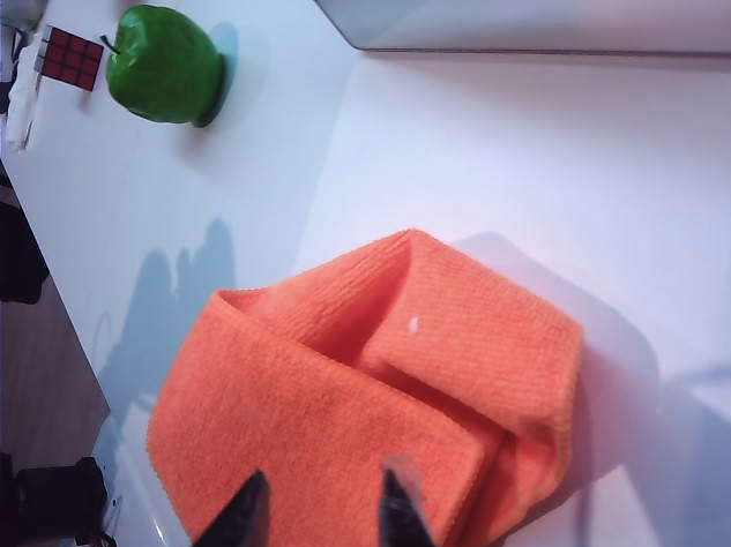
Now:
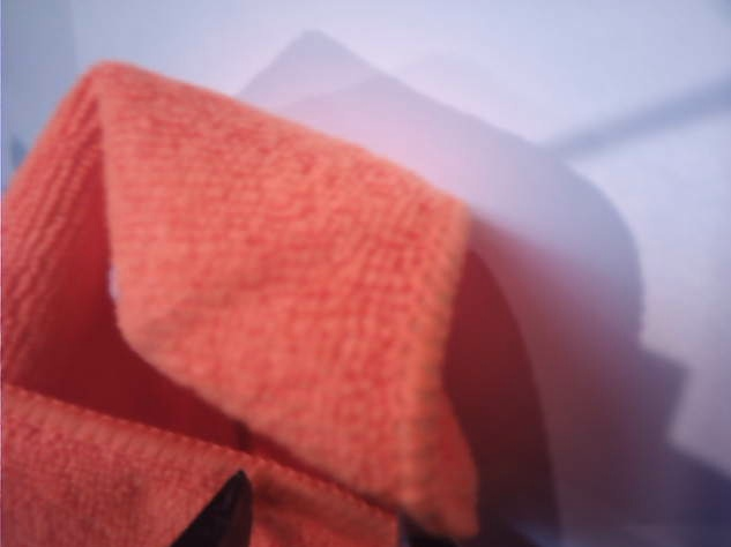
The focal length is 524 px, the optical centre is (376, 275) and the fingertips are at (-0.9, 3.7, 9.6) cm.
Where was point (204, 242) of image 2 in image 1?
[474, 314]
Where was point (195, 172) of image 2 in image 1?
[468, 285]
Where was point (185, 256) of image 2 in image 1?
[465, 318]
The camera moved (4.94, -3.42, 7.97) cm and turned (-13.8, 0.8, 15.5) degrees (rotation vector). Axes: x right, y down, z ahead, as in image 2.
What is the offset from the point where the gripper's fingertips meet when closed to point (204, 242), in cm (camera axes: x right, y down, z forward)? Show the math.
In image 1: (474, 314)
Lens distortion: small
Corrected for the turn = (474, 314) rotated by (13.8, -0.8, -15.5) degrees = (458, 161)
Parallax in x = 458 - 204 = 254 px
Pixels from centre = 458 - 376 = 82 px
Depth = (focal length * move right - pixels from centre * move ahead) / parallax = (524 * 4.94 - 82 * 7.97) / 254 = (2588.56 - 653.54) / 254 = 1935.02 / 254 = 7.6 cm
Right of the camera = (x - centre x) * depth / focal length = (204 - 376) * 7.6 / 524 = -2.5 cm
Down from the camera = (y - centre y) * depth / focal length = (242 - 275) * 7.6 / 524 = -0.5 cm
Offset = (right, down, depth) - fingertips = (-2.5, -0.5, 7.6) - (-0.9, 3.7, 9.6) = (-1.6, -4.2, -2.0) cm
Between the fingers? no
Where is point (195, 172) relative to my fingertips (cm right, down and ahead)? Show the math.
In image 1: (468, 285)
Lens distortion: small
Corrected for the turn = (468, 285) rotated by (13.8, -0.8, -15.5) degrees = (445, 133)
Parallax in x = 445 - 195 = 250 px
Pixels from centre = 445 - 376 = 69 px
Depth = (focal length * move right - pixels from centre * move ahead) / parallax = (524 * 4.94 - 69 * 7.97) / 250 = (2588.56 - 549.93) / 250 = 2038.63 / 250 = 8.2 cm
Right of the camera = (x - centre x) * depth / focal length = (195 - 376) * 8.2 / 524 = -2.8 cm
Down from the camera = (y - centre y) * depth / focal length = (172 - 275) * 8.2 / 524 = -1.6 cm
Offset = (right, down, depth) - fingertips = (-2.8, -1.6, 8.2) - (-0.9, 3.7, 9.6) = (-1.9, -5.3, -1.4) cm
Between the fingers? no
